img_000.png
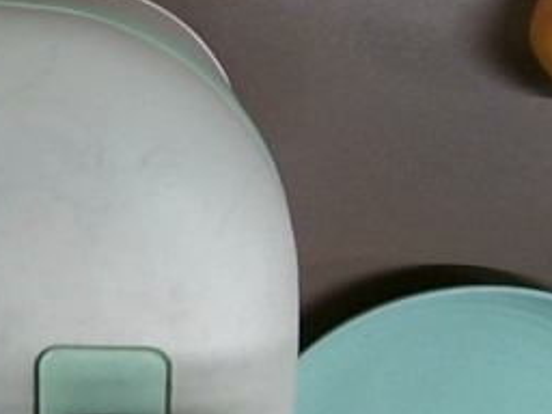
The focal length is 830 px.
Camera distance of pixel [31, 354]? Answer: 5.9 inches
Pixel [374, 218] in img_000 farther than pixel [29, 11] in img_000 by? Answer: 7.5 inches
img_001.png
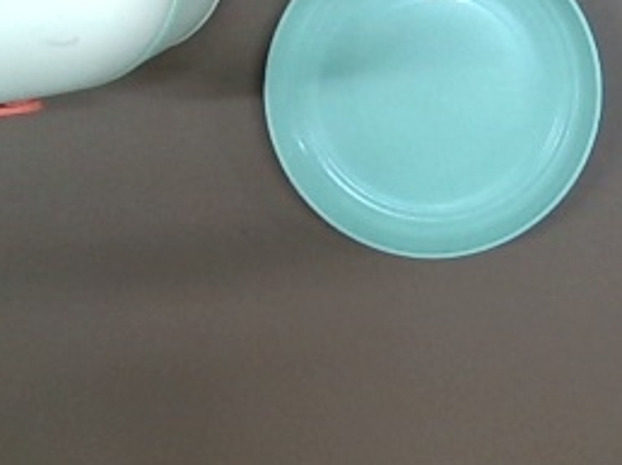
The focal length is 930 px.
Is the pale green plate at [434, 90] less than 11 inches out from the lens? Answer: no
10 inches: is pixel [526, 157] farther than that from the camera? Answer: yes
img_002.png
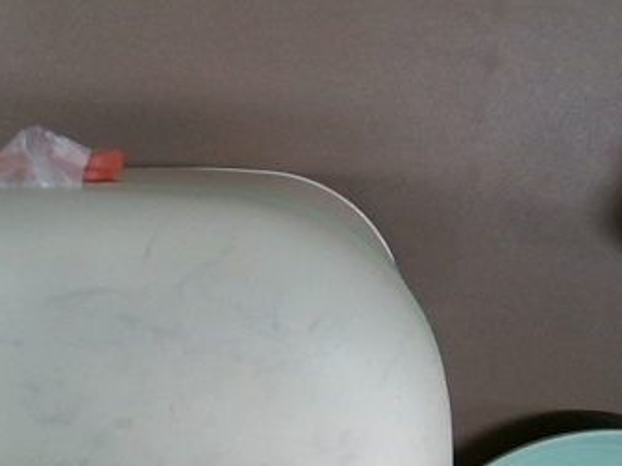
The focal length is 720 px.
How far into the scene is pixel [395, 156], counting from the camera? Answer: 12.6 inches
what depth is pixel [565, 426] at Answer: 13.0 inches
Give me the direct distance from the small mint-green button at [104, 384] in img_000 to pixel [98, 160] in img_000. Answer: 1.7 inches
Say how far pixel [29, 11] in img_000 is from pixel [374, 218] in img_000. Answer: 8.5 inches
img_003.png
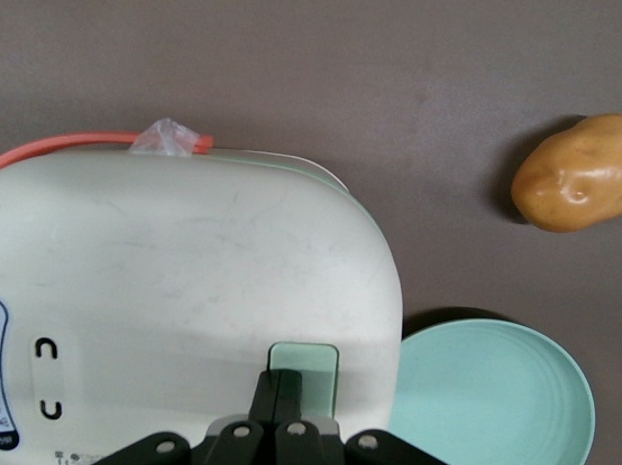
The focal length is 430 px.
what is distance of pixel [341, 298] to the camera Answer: 6.0 inches
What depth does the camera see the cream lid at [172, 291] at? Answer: 5.9 inches
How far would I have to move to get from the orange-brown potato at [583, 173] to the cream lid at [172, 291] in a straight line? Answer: 10.0 inches
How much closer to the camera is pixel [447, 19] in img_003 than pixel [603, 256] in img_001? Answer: 10.9 inches
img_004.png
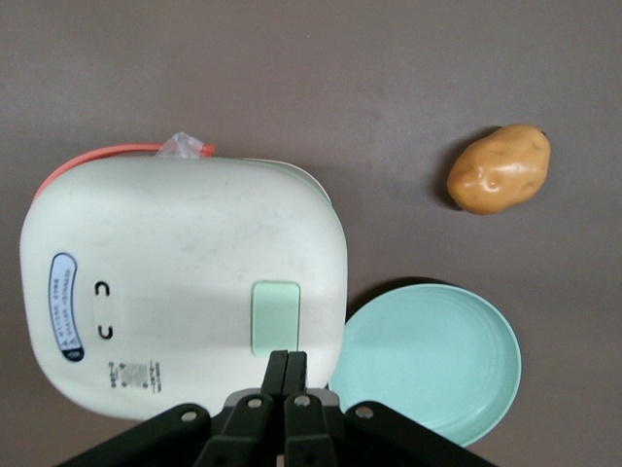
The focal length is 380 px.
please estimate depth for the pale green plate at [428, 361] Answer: 15.8 inches
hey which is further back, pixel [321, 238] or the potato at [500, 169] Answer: the potato at [500, 169]
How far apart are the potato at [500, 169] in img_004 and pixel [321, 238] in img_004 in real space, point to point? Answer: 7.7 inches
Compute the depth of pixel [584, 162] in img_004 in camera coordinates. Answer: 14.1 inches
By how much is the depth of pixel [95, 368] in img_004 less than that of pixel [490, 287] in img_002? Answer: 4.6 inches
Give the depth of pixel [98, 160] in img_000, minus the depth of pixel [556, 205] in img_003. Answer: -5.2 inches
